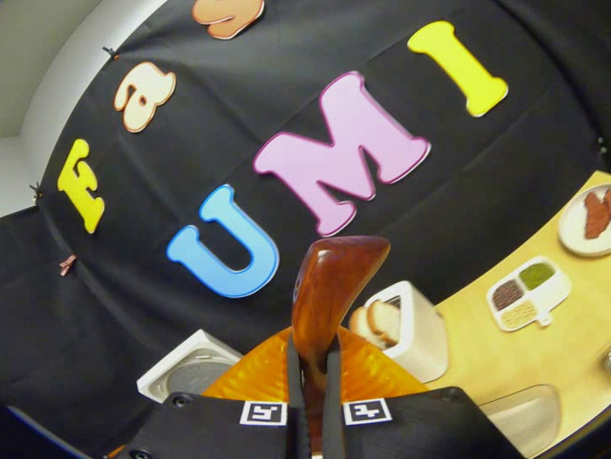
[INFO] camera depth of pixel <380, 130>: 22.9 inches
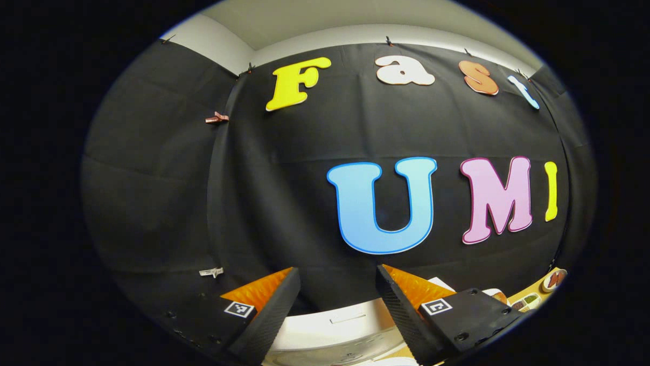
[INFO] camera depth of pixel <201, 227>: 20.9 inches
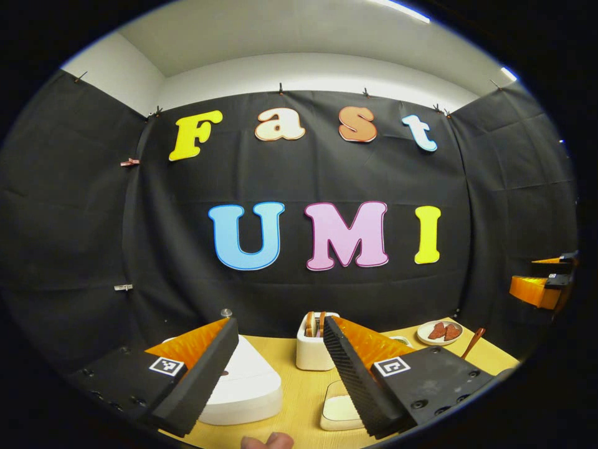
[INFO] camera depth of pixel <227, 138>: 32.3 inches
